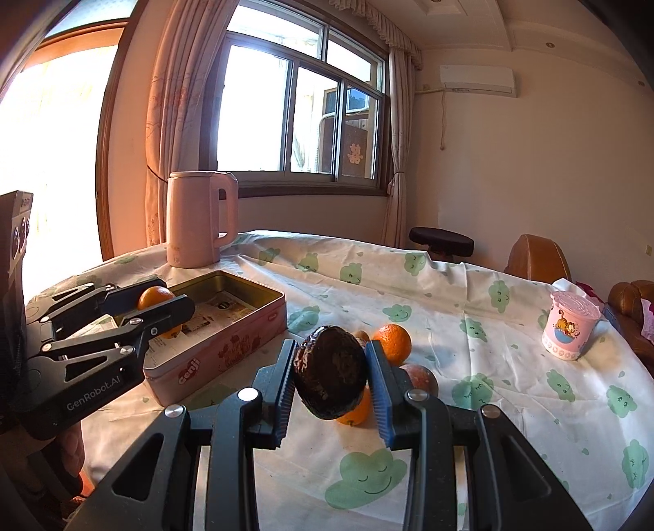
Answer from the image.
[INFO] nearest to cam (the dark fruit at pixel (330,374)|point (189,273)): The dark fruit at pixel (330,374).
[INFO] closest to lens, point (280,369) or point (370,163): Point (280,369).
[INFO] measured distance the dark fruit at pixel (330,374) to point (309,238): 467 millimetres.
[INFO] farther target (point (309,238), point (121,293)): Point (309,238).
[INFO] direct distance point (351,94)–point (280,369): 2352 millimetres.
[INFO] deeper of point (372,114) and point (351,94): Point (372,114).
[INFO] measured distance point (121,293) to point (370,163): 2415 millimetres.
